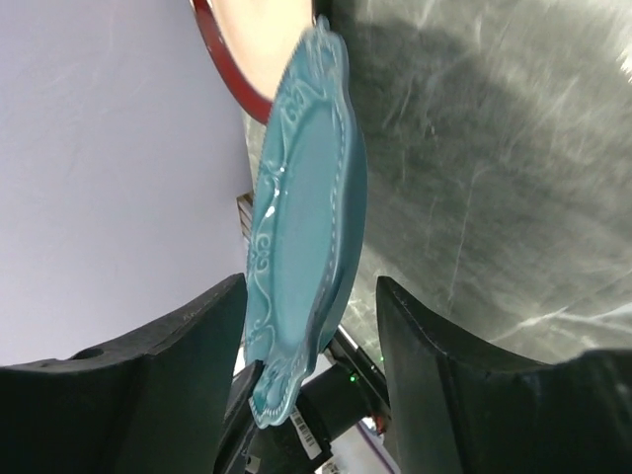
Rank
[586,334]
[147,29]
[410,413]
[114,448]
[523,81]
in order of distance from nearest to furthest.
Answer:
1. [114,448]
2. [410,413]
3. [523,81]
4. [586,334]
5. [147,29]

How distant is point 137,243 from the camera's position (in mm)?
501

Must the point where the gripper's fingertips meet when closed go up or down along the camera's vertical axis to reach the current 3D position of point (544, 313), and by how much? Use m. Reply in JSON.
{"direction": "down", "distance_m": 0.019}

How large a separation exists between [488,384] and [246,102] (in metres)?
0.325

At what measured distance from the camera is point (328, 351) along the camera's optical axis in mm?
459

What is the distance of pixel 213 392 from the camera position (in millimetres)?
103

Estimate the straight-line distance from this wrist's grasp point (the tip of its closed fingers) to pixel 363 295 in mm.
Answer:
204

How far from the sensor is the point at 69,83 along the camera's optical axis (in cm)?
35.0

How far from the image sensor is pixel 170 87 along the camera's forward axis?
40.4 cm

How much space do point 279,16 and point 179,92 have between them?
0.204 m

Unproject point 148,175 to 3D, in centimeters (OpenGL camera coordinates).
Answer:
(-20.4, 6.9, -45.0)

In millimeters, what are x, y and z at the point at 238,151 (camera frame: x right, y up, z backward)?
(-110, 108, -504)

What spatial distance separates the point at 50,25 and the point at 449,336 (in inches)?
15.54

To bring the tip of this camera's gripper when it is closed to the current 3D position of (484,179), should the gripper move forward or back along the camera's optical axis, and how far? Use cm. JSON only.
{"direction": "forward", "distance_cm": 3.2}

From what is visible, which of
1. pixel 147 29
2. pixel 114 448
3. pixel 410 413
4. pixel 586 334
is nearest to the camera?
pixel 114 448

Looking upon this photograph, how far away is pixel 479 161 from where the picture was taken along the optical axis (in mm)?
179

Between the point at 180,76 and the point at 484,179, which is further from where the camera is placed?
the point at 180,76

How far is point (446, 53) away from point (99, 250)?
1.503 ft

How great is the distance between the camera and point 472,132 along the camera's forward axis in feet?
0.577

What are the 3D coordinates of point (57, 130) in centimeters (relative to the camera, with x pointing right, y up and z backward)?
(-25.4, 10.0, -36.8)

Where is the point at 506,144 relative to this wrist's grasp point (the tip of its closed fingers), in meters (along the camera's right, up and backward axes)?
(0.083, 0.057, -0.015)

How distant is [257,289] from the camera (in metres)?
0.274

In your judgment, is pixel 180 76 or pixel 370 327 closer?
pixel 370 327

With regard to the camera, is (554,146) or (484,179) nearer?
(554,146)

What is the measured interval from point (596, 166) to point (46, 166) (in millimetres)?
447

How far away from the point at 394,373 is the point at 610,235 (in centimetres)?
10.2

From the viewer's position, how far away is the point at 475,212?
0.194 m
